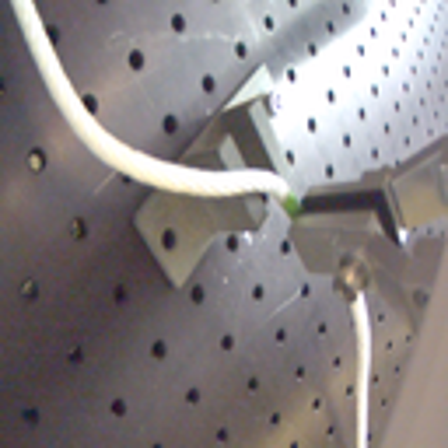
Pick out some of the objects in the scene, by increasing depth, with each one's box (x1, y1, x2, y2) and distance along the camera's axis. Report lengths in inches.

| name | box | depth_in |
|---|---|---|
| white cord | [10, 0, 290, 203] | 4.5 |
| metal bracket | [133, 66, 287, 287] | 5.7 |
| gray metal block | [133, 136, 266, 287] | 5.7 |

